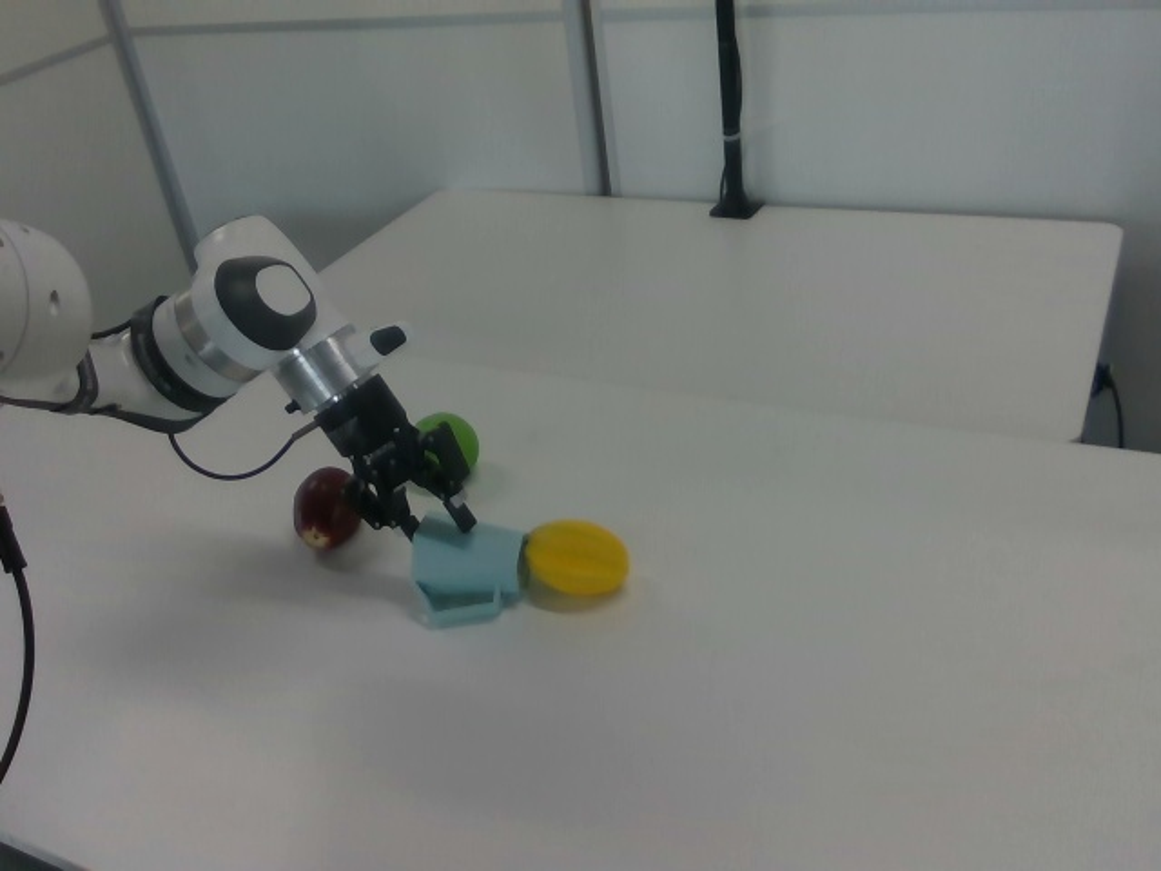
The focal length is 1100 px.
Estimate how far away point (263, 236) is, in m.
0.99
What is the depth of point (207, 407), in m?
0.97
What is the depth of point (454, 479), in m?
1.03
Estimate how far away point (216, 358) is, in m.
0.91
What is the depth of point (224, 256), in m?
0.94
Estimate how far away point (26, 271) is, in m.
0.69
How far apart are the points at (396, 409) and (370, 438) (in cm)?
4.0
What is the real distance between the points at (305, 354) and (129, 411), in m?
0.16
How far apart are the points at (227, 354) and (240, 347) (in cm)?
1.3
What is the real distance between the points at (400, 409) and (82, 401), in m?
0.28
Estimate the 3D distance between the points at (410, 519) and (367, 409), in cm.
13.2
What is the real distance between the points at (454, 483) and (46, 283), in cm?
42.5
